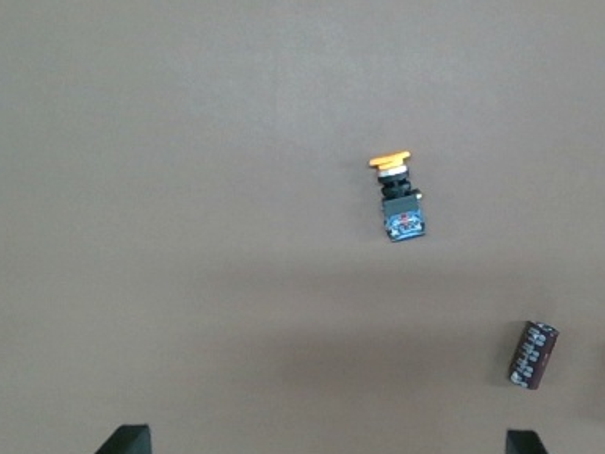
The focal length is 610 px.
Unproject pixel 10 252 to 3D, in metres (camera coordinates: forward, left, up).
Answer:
(0.624, 0.282, -0.025)

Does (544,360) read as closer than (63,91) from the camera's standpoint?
Yes

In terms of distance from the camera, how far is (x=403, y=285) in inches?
23.26

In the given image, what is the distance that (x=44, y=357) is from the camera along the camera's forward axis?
634 millimetres

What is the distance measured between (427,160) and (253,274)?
202 mm

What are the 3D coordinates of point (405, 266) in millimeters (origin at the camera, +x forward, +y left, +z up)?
(588, -101, -39)

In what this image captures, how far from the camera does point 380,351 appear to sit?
1.972ft

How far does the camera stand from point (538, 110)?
0.56 meters

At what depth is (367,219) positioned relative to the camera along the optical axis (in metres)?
0.59

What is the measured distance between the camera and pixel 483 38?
0.56 meters

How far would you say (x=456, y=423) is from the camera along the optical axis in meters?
0.60

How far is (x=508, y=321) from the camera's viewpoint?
0.58m

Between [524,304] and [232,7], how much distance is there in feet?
1.31

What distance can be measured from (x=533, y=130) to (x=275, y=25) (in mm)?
264

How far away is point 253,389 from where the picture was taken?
24.33 inches

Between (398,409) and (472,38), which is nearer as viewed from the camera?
(472,38)

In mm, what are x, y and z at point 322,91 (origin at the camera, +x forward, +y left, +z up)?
(575, -20, 128)

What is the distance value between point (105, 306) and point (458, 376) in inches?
14.04

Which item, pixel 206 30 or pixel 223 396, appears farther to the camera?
pixel 223 396

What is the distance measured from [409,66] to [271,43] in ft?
0.43

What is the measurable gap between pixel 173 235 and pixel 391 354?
24.4cm
